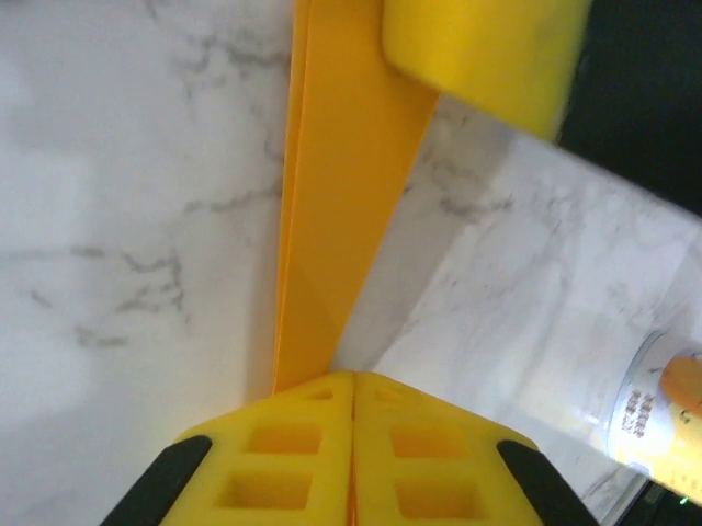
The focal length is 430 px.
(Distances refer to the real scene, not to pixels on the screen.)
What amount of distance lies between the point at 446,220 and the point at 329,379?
0.046m

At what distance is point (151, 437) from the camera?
0.226 ft

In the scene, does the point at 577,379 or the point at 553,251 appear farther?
the point at 577,379

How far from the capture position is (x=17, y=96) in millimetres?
49

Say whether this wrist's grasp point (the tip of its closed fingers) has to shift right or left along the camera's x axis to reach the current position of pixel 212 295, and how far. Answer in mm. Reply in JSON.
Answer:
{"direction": "left", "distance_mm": 23}

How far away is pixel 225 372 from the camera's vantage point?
7.4 centimetres

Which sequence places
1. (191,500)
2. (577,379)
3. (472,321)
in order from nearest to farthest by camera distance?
(191,500)
(472,321)
(577,379)

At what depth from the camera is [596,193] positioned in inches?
5.77

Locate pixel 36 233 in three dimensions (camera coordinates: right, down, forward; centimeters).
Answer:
(-3.9, -0.3, 5.4)

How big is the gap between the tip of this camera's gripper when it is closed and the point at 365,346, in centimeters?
1.1

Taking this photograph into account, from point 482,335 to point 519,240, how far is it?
0.096 ft

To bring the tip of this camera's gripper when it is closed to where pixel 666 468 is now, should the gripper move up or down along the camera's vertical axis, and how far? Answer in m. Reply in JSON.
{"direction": "down", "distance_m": 0.066}

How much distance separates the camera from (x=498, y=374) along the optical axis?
0.133m

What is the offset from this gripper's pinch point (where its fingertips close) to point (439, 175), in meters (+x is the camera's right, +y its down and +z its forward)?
(0.019, -0.049, 0.001)

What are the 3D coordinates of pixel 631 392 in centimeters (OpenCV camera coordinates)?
(13.6, 6.4, 20.5)

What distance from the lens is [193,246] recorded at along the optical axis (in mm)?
66

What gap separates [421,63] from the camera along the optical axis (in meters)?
0.065

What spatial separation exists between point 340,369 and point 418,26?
0.214ft

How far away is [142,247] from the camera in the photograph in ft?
0.201

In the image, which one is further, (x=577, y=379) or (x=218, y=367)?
(x=577, y=379)

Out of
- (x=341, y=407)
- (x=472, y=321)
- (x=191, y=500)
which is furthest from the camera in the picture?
(x=472, y=321)

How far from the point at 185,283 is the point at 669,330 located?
276mm

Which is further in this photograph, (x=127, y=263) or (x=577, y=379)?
(x=577, y=379)

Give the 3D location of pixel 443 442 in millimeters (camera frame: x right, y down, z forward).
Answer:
(15, 29, 69)

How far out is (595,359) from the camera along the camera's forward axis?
18.2cm
